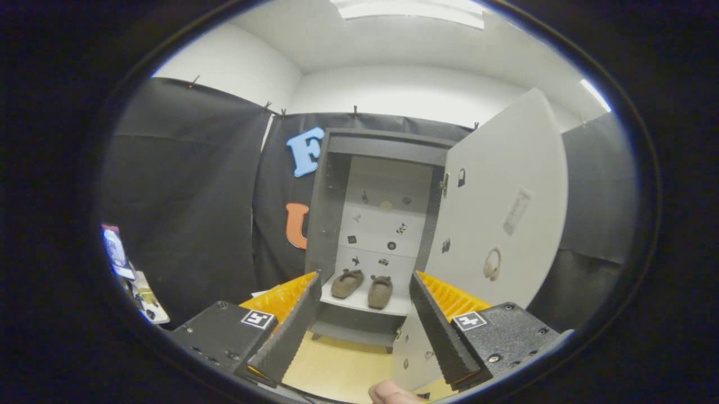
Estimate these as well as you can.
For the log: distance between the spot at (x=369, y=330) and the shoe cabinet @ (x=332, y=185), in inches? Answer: Roughly 27.4 inches.
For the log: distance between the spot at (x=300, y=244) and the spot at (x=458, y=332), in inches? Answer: Roughly 42.7 inches.
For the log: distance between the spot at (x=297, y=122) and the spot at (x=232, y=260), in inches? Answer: Roughly 44.4 inches.
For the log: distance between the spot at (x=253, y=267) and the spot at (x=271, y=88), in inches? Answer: Roughly 61.1 inches.
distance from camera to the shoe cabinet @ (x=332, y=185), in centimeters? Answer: Around 60.2 centimeters.
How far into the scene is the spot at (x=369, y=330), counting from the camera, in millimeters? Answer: It's about 624 millimeters away.
